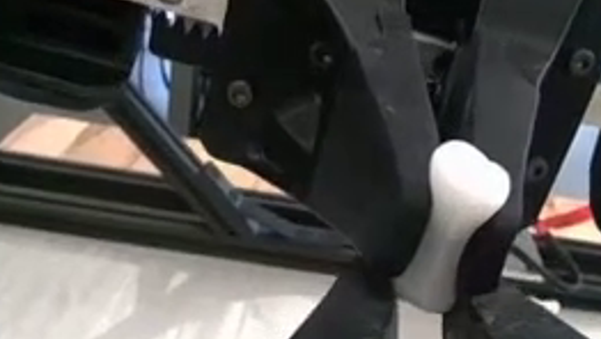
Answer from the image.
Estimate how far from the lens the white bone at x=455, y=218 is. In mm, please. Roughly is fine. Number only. 88
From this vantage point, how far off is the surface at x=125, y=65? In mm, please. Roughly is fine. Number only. 171
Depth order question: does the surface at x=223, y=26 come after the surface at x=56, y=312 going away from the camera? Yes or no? no
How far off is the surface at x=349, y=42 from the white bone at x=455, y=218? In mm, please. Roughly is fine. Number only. 38
